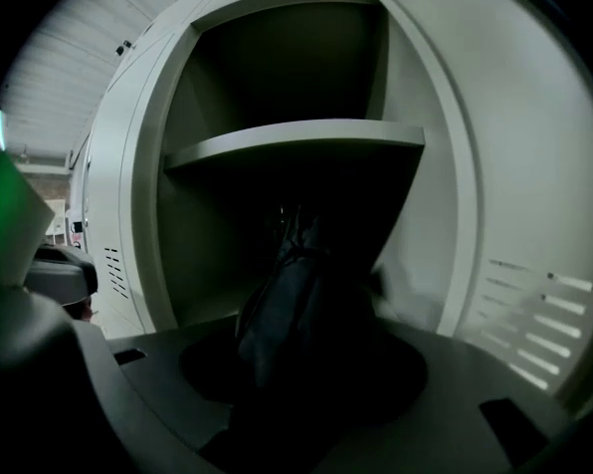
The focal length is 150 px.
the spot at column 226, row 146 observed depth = 0.130 m
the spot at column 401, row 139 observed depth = 0.102 m
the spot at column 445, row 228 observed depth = 0.087 m
